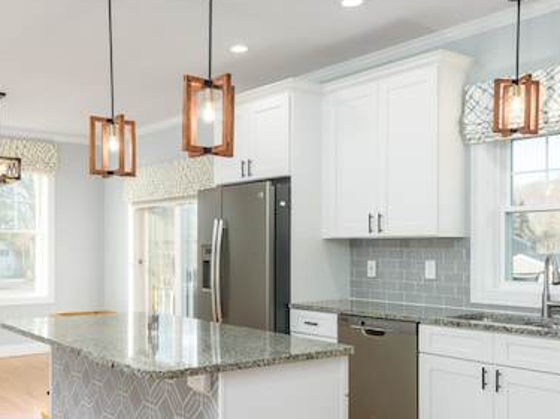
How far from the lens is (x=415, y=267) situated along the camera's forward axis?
165 inches

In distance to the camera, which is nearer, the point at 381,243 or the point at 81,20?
the point at 81,20

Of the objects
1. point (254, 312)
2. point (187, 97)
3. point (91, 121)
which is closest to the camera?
point (187, 97)

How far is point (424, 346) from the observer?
3489 millimetres

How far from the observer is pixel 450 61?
385 cm

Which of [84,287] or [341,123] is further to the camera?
[84,287]

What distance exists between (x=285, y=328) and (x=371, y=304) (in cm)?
59

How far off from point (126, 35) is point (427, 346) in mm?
2647

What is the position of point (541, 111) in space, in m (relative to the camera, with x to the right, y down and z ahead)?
(1.39, -0.52, 3.55)

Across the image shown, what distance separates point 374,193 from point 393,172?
0.62ft

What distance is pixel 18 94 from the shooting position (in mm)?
5328

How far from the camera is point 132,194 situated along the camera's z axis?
22.8 feet

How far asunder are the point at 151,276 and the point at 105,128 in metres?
4.20

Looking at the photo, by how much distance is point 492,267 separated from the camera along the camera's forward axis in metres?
3.86

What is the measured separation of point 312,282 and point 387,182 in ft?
2.82

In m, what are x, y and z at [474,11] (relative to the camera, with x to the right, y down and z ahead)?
(1.10, -1.13, 3.80)

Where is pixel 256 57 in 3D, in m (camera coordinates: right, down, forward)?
(-0.18, -1.09, 4.55)

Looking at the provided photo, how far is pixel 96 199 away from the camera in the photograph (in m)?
7.50

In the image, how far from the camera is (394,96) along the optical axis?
4.01 m

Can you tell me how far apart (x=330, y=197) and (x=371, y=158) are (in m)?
0.42

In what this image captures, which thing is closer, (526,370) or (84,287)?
(526,370)

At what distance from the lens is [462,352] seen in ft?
10.9

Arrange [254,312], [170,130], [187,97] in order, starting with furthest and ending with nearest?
[170,130] → [254,312] → [187,97]
